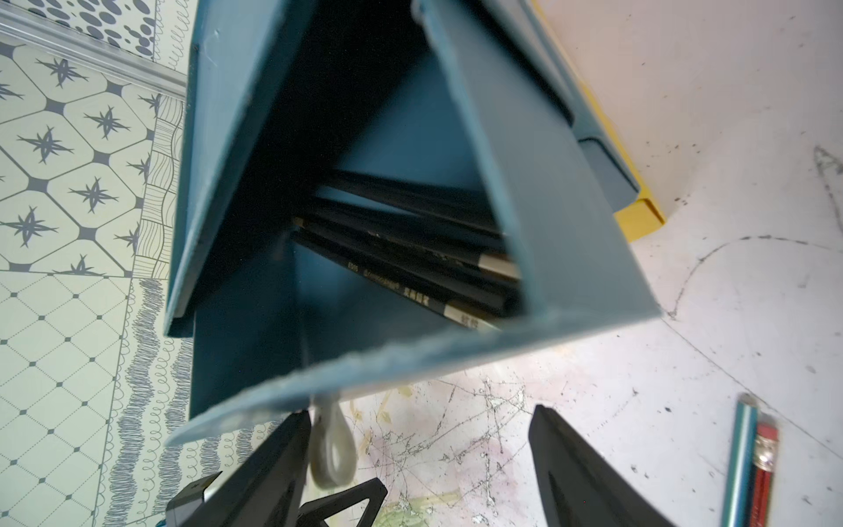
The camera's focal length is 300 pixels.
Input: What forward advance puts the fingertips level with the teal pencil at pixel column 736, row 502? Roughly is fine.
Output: 2 cm.
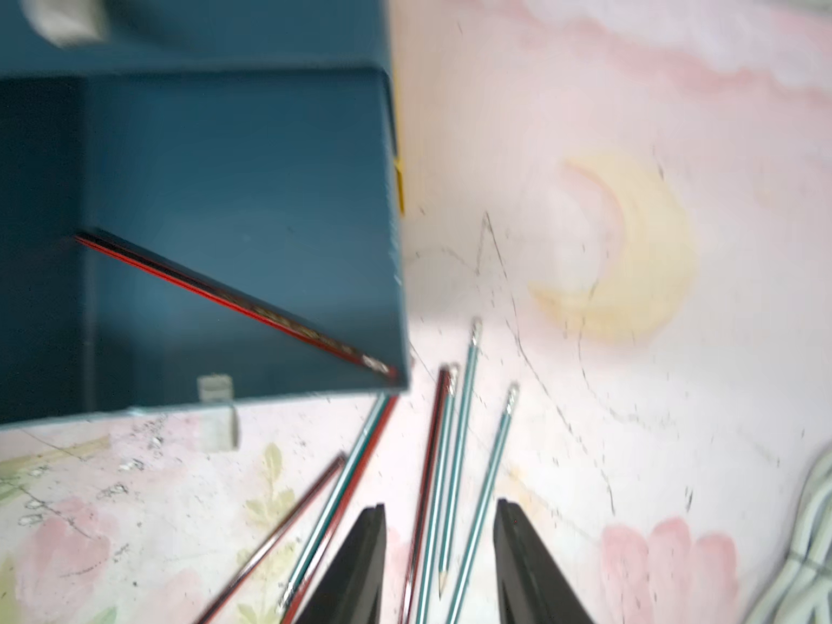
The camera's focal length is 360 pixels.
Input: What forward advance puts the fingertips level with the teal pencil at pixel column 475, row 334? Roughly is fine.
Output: 19 cm.
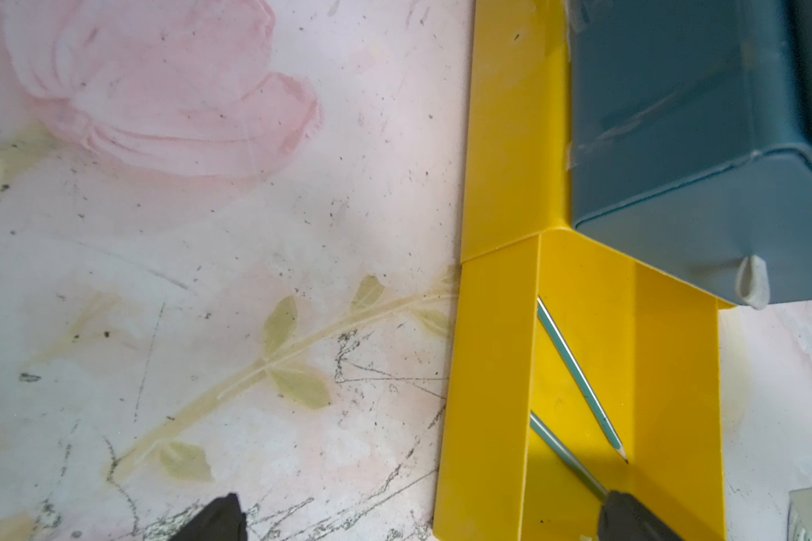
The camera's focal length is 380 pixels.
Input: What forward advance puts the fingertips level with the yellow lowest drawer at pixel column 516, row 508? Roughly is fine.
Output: 4 cm.
